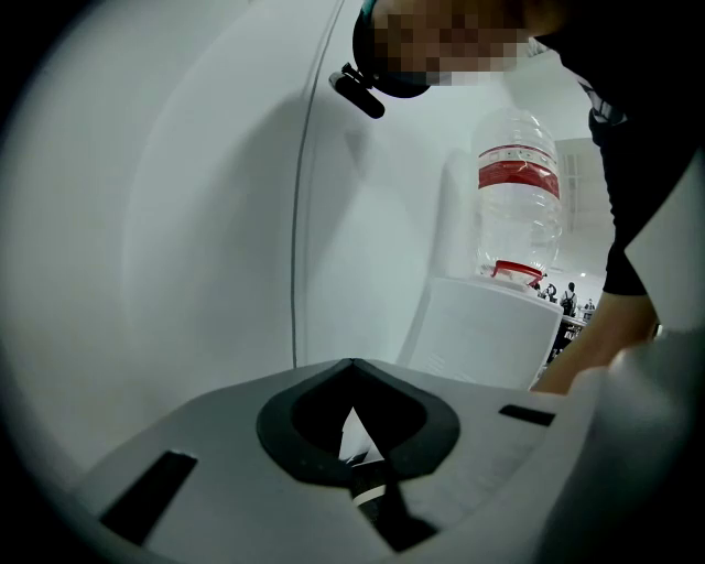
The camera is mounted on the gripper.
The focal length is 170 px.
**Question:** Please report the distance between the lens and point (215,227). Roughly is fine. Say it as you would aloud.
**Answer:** One hundred seventy-eight millimetres.

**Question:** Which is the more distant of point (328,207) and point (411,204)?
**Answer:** Point (411,204).

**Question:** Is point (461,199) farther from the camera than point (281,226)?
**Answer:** Yes.

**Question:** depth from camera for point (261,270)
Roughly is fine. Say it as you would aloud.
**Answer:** Two hundred nineteen millimetres.

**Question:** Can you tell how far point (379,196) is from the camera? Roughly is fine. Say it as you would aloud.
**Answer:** Two hundred seventy-two millimetres.

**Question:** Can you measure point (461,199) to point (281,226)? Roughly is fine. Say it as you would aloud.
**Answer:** Four hundred twenty millimetres.

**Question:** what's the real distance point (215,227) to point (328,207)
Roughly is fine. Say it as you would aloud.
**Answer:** One hundred sixty-four millimetres.

